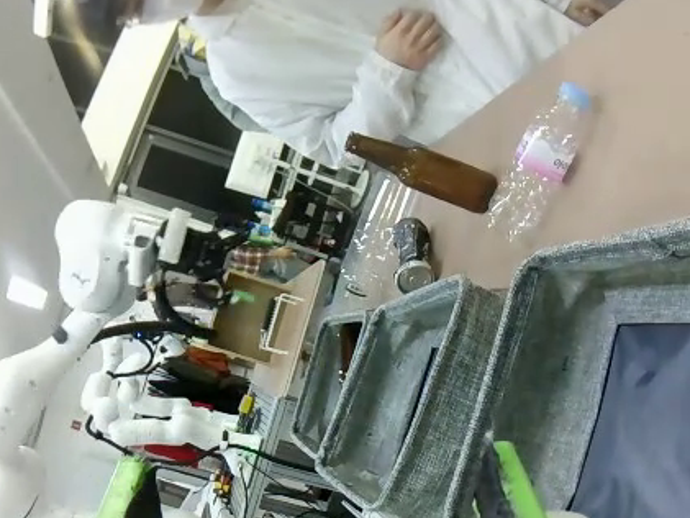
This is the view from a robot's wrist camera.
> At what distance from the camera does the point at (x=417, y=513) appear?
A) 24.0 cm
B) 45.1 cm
B
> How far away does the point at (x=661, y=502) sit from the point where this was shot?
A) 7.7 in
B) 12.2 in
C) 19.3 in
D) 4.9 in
B
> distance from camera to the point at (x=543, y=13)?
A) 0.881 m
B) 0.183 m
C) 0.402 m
A
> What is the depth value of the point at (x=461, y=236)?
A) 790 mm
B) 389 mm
A
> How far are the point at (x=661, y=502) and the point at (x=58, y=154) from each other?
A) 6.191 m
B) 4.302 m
B
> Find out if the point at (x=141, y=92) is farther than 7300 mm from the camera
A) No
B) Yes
A
